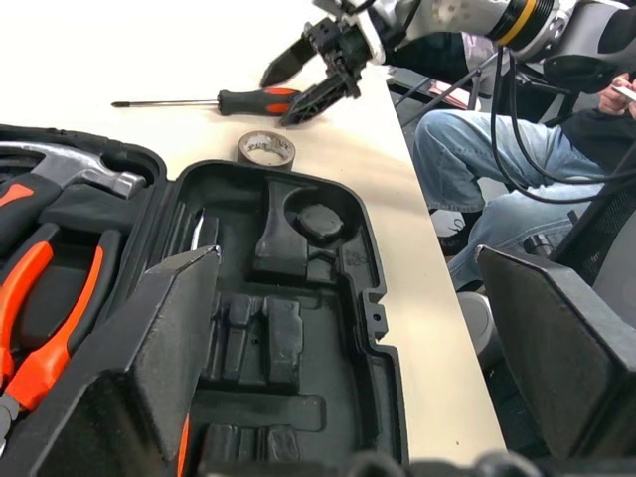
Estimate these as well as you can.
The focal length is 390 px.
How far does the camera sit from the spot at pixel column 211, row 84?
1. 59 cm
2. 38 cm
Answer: 2
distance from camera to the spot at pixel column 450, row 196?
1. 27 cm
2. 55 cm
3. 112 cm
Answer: 3
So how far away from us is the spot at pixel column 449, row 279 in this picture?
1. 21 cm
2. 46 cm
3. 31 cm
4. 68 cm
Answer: 3
